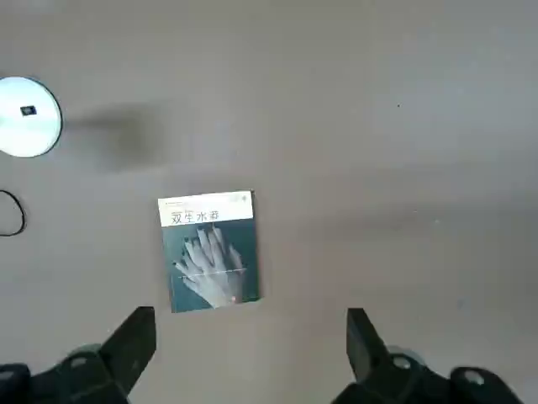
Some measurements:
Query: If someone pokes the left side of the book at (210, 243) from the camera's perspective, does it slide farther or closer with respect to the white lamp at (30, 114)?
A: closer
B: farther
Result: B: farther
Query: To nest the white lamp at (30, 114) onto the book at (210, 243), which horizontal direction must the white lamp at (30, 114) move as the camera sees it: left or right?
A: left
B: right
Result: B: right
